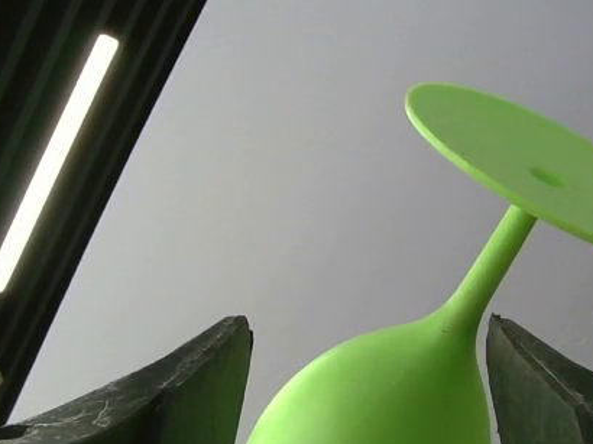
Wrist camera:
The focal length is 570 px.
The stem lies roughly 3 centimetres from the fingertips.
